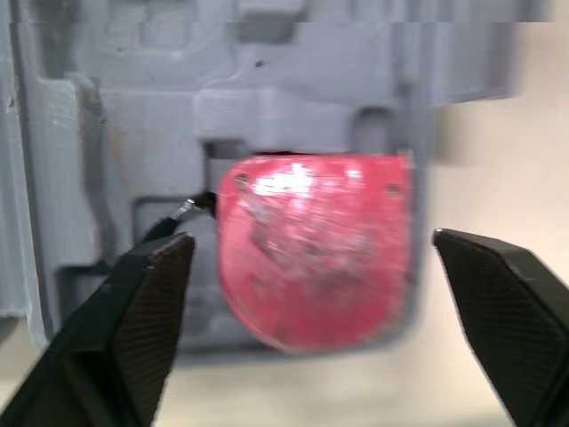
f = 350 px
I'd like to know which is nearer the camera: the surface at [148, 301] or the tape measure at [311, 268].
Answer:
surface at [148, 301]
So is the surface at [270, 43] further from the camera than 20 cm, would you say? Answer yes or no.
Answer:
No
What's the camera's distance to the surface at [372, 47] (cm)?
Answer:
11.4
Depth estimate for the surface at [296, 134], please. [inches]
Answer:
4.3
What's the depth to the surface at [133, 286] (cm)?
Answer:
6.4
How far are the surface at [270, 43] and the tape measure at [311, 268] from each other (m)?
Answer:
0.071
